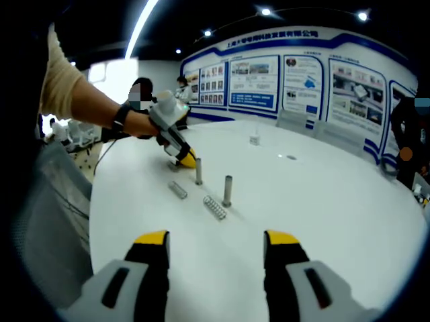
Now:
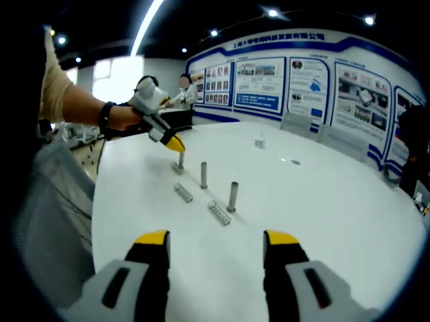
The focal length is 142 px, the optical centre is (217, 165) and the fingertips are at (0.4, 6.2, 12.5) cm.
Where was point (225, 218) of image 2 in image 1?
[221, 212]
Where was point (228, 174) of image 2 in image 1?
[224, 170]
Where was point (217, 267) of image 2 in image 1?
[214, 262]
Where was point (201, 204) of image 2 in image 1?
[197, 200]
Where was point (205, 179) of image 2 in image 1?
[200, 175]
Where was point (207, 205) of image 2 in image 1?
[202, 201]
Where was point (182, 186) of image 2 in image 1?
[176, 183]
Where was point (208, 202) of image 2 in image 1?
[203, 197]
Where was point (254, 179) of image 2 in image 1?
[250, 176]
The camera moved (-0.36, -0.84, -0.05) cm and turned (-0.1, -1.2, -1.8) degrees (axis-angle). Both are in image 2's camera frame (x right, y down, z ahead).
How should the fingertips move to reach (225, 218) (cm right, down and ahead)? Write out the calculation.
In image 1: (221, 212)
Lens distortion: small
Corrected for the turn = (221, 212) rotated by (0.1, 1.2, 1.8) degrees = (222, 212)
Parallax in y = 212 - 218 = -6 px, too small to triangulate
Depth by eye: about 21.7 cm
Right of the camera: about 1.4 cm
Down from the camera: about 8.5 cm
Offset = (right, down, depth) - fingertips = (1.4, 8.5, 21.7) - (0.4, 6.2, 12.5) = (1.0, 2.3, 9.2) cm
Would closing now pinch that exact spot? no
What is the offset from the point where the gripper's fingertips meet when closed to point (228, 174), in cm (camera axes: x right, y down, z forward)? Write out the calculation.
In image 1: (224, 170)
Lens distortion: small
Corrected for the turn = (224, 170) rotated by (0.1, 1.2, 1.8) degrees = (227, 170)
Parallax in y = 170 - 174 = -4 px, too small to triangulate
Depth by eye: about 36.1 cm
Right of the camera: about 2.8 cm
Down from the camera: about 2.1 cm
Offset = (right, down, depth) - fingertips = (2.8, 2.1, 36.1) - (0.4, 6.2, 12.5) = (2.4, -4.1, 23.6) cm
Would closing now pinch that exact spot? no
